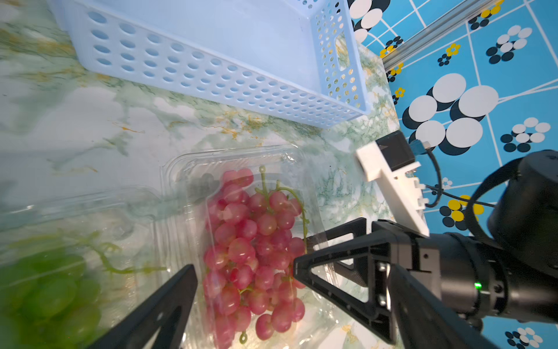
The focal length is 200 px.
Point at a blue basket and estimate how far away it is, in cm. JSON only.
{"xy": [250, 55], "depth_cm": 28.9}
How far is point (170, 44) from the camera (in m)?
0.145
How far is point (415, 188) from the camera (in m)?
0.169
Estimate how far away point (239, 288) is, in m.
0.160
